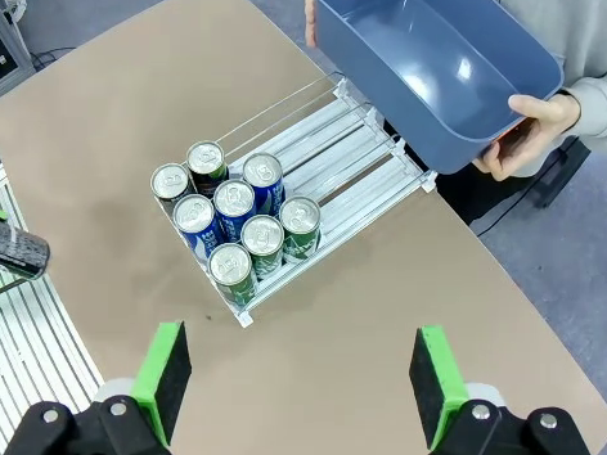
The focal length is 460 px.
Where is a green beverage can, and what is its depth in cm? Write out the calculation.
Location: (300, 215)
Edges: (284, 230), (319, 230)
Size in the image = 319 - 284 = 35 px
True size ~ 4.2 cm
Distance from the camera = focal length * true size / size in the image = 460 * 4.2 / 35 = 55.2 cm
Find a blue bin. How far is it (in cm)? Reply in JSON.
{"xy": [423, 41], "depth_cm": 58.8}
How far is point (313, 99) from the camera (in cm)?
80.4
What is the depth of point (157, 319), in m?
0.65
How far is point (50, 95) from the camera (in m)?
0.81
